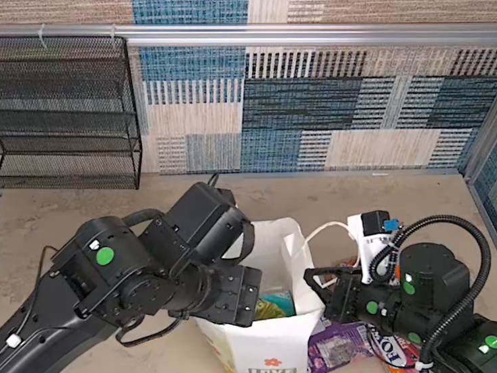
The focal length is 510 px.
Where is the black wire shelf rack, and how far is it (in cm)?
(48, 112), 113.5 cm
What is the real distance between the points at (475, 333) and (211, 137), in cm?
77.7
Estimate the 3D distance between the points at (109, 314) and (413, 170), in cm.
109.1
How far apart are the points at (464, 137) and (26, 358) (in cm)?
116.2
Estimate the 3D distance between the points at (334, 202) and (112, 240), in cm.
87.6
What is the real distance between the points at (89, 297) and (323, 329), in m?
0.646
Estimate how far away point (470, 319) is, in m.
0.574
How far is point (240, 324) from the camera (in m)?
0.565
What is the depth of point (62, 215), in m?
1.175
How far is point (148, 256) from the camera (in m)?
0.409
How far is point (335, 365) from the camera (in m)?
0.914
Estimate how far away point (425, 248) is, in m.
0.576
